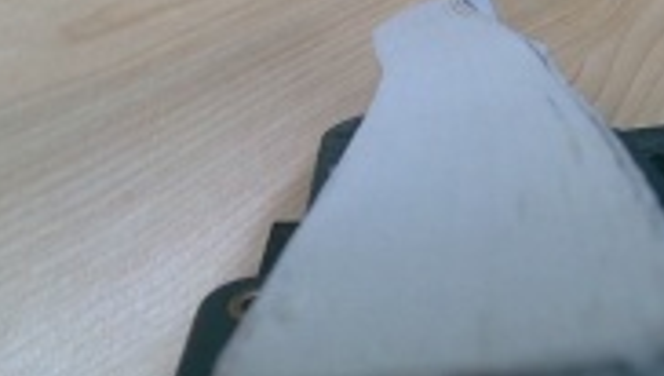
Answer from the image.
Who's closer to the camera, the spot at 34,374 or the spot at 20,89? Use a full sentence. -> Comparing the spot at 34,374 with the spot at 20,89, the nearer to the camera is the spot at 34,374.
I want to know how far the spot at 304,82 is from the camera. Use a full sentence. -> The distance between the lens and the spot at 304,82 is 0.234 metres.
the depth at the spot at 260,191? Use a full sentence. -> From where the picture was taken, the spot at 260,191 is about 0.212 metres away.
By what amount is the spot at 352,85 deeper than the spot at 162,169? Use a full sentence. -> The spot at 352,85 is more remote from the camera than the spot at 162,169 by 0.034 metres.
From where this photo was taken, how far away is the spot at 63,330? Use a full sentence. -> From the viewpoint of this photo, the spot at 63,330 is 0.181 metres away.
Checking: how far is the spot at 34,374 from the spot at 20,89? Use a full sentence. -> A straight line from the spot at 34,374 to the spot at 20,89 would be 0.071 metres long.
